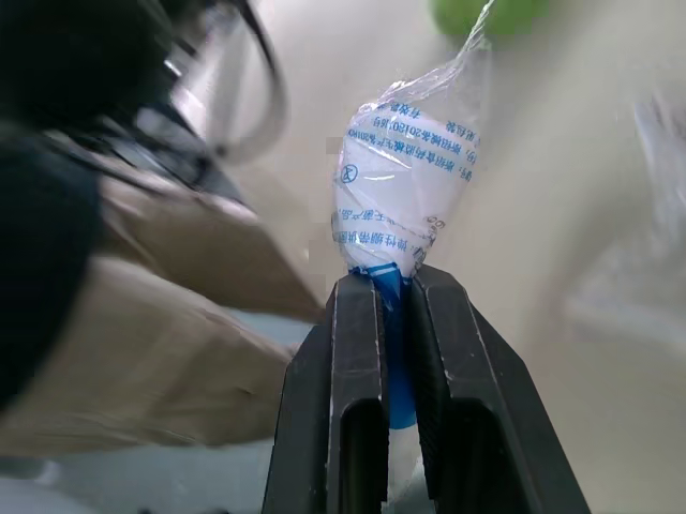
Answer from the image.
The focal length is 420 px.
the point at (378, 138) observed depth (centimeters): 9.1
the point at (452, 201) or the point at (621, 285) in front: point at (452, 201)
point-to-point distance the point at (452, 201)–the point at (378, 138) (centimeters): 2.1
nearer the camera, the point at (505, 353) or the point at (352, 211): point at (505, 353)
